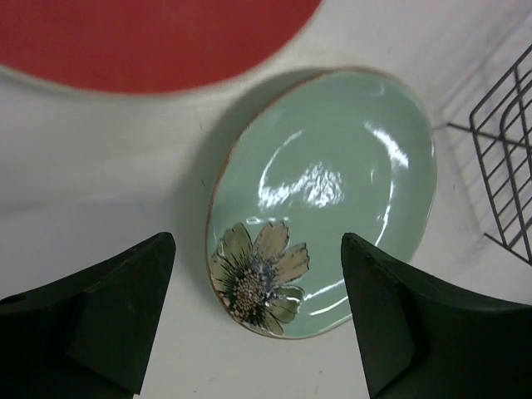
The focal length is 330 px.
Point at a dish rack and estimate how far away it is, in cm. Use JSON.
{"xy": [499, 128], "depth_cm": 31.3}
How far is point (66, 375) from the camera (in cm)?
7.2
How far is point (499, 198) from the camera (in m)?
0.358
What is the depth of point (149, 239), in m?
0.132
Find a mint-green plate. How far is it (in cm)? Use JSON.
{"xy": [335, 160], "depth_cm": 23.5}
